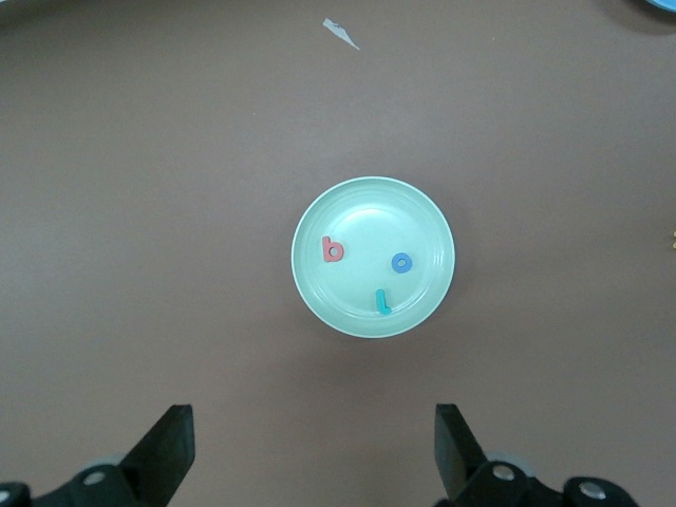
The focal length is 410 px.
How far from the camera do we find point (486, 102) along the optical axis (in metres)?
0.492

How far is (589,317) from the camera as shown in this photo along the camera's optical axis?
1.688 feet

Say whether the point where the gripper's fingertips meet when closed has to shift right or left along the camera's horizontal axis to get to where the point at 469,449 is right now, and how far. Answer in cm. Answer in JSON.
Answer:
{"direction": "right", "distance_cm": 4.7}

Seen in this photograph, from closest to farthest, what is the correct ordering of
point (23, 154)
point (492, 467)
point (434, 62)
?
point (492, 467), point (434, 62), point (23, 154)

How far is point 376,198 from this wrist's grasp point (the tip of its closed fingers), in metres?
0.372

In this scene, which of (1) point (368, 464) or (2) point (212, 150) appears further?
(1) point (368, 464)

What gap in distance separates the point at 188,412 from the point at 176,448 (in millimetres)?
16

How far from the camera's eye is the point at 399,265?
51.5 cm

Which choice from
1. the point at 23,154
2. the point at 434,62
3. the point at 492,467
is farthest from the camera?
the point at 23,154

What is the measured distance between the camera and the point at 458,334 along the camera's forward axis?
1.728 feet

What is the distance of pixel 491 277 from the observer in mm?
516

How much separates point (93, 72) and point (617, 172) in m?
0.663

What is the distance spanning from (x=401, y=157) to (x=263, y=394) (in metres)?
0.359

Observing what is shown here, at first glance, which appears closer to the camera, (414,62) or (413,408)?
(414,62)

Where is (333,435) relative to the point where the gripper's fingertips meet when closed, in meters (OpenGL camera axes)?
(-0.001, -0.178, -0.388)

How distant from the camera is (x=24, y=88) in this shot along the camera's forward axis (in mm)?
522

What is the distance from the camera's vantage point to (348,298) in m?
0.523

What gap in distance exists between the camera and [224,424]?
0.559m

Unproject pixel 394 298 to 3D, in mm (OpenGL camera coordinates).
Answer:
(67, -51, -519)

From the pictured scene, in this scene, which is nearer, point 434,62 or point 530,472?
point 434,62

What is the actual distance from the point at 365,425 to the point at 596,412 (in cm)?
30.0

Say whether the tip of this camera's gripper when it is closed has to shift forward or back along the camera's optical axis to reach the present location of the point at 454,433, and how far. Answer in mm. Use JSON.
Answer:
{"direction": "back", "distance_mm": 38}

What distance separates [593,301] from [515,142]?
8.78 inches

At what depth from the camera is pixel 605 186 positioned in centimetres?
49.5

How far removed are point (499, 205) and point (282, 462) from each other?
0.446m

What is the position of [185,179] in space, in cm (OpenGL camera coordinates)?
(-20.0, 10.1, -52.3)

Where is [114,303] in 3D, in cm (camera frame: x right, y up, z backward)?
(-30.6, -6.1, -54.8)
